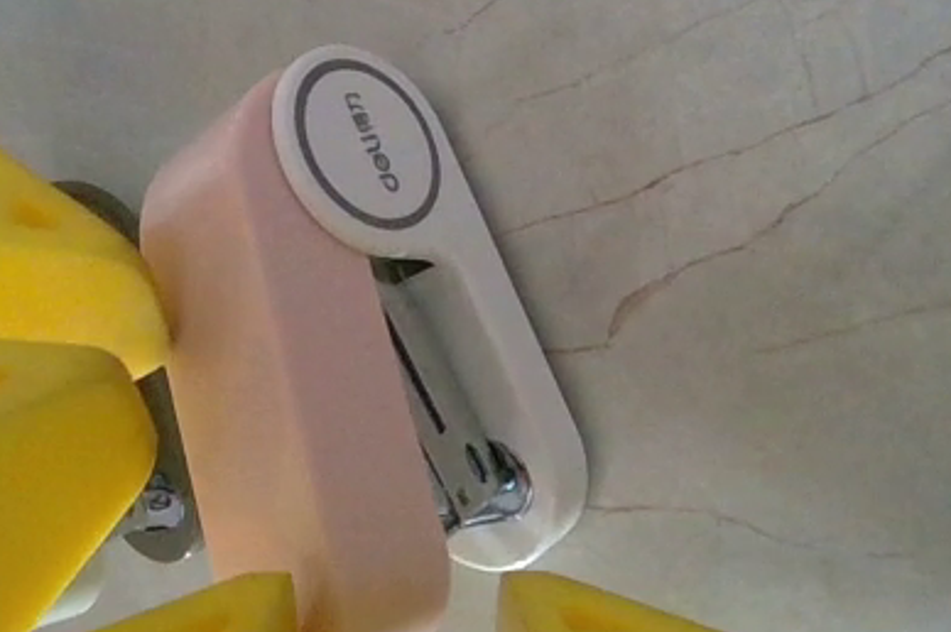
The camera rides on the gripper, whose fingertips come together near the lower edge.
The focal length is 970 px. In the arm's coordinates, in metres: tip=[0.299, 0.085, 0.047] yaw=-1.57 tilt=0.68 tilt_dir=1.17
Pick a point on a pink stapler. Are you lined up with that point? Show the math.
Pink stapler: pixel (359, 366)
Going straight down, the gripper lands at: (393, 623)
Offset right in the picture: about -0.009 m
Offset up in the picture: about 0.022 m
Picture right, in the arm's axes = (cos(yaw), sin(yaw)) = (cos(-1.57), sin(-1.57)) = (0.001, -1.000)
Picture up, in the arm's axes = (-sin(yaw), cos(yaw)) = (1.000, 0.001)
Move = offset right * picture right + offset up * picture up = -0.009 * (0.001, -1.000) + 0.022 * (1.000, 0.001) = (0.022, 0.009) m
Target = tip + move = (0.299, 0.085) + (0.022, 0.009) = (0.321, 0.094) m
Length of the move = sqrt(0.022^2 + 0.009^2) = 0.024 m
Lined up (within 0.02 m)? 0.024 >= 0.02, so no
